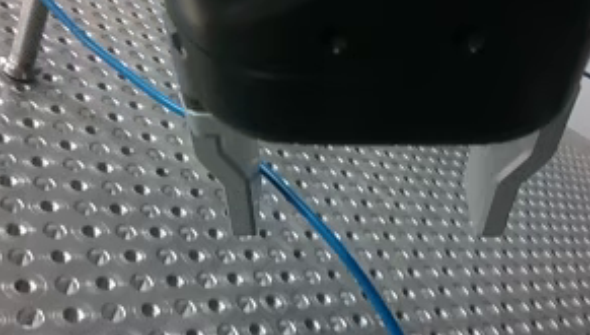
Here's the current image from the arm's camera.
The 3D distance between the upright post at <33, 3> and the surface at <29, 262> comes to thirteen centimetres.
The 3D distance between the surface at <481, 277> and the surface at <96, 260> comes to twenty-three centimetres.
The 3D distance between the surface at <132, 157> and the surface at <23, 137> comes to five centimetres.
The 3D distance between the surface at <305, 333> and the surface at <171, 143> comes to thirteen centimetres.
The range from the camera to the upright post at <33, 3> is thirty centimetres.
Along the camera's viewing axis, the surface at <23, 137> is twenty-nine centimetres out.
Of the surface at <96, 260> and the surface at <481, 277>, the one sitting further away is the surface at <481, 277>.
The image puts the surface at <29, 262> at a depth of twenty-three centimetres.
